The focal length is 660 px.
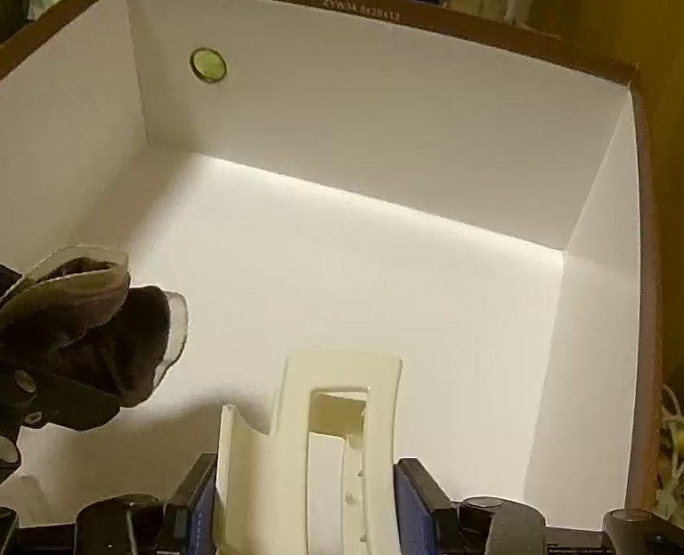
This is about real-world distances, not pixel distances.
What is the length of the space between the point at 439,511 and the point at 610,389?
4.04 inches

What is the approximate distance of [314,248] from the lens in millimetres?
328

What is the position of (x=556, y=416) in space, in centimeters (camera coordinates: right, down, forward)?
(8.2, 5.2, 24.1)

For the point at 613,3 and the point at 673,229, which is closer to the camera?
the point at 613,3

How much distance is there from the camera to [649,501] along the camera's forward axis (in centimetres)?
13.4

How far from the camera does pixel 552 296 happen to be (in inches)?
12.52

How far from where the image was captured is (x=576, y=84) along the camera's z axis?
0.266 meters

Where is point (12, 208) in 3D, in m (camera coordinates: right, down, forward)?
(-0.143, -0.032, 0.266)

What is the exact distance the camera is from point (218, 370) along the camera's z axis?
28.0 cm

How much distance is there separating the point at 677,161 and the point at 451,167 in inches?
13.91

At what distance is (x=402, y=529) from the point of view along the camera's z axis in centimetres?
12.1

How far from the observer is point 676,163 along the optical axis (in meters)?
0.558

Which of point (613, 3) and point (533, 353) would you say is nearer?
point (533, 353)

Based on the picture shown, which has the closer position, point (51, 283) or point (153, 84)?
point (51, 283)

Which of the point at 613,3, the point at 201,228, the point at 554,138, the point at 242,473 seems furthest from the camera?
the point at 613,3

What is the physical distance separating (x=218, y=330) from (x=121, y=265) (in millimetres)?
115

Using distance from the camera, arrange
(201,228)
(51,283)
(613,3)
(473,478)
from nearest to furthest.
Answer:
(51,283), (473,478), (201,228), (613,3)

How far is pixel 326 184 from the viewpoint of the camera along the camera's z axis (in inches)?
13.92

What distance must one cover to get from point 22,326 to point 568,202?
0.250 metres

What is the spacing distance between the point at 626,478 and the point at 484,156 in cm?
19.6

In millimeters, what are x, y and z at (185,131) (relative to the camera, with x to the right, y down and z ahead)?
(-86, -82, 358)

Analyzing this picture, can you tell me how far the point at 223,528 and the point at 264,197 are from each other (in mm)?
246

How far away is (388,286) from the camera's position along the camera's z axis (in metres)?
0.315
